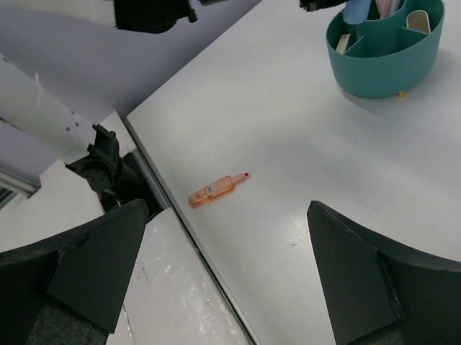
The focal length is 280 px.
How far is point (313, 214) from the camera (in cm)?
13.9
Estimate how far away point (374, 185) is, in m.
0.376
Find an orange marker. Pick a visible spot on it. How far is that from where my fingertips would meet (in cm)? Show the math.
Where the fingertips would meet: pixel (225, 206), depth: about 14.9 cm
Orange marker: pixel (223, 186), depth: about 46.9 cm
Ahead = object depth - fingertip depth = 46.9 - 14.9 = 32.0 cm
Right of the fingertips: about -1.6 cm
Down from the fingertips: about 0.7 cm
Distance = sqrt(ahead^2 + right^2 + down^2) = sqrt(32.0^2 + (-1.6)^2 + 0.7^2) = 32.0 cm
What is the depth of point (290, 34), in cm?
61.7
